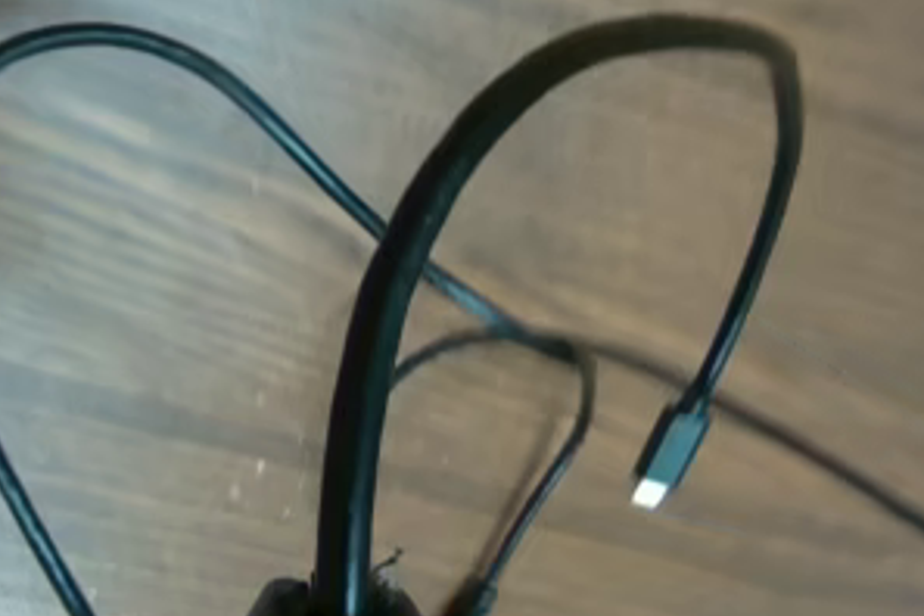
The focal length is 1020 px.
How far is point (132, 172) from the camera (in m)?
0.269
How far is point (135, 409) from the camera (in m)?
0.289
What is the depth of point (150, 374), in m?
0.288
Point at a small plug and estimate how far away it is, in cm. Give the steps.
Pixel: (676, 437)
Endpoints: (643, 504), (691, 409)
Apparent size = √((691 − 643)² + (504 − 409)²) = 106 px
True size ≈ 4.0 cm
Distance from the camera = focal length × true size / apparent size = 1020 × 4.0 / 106 = 38.5 cm
